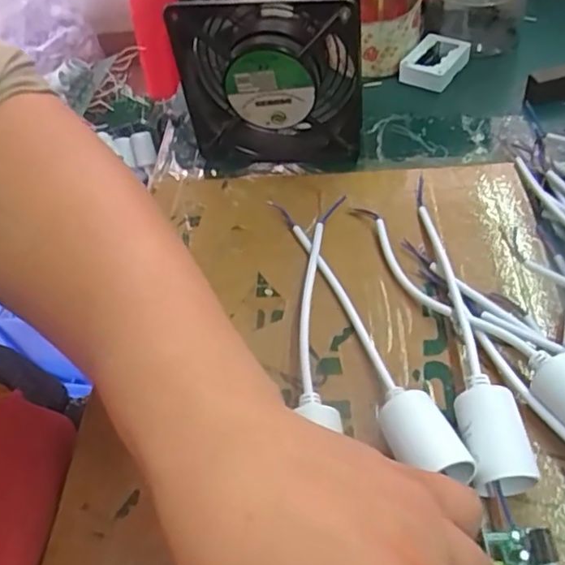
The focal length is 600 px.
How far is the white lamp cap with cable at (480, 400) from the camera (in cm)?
32.4
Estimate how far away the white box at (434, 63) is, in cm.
50.3
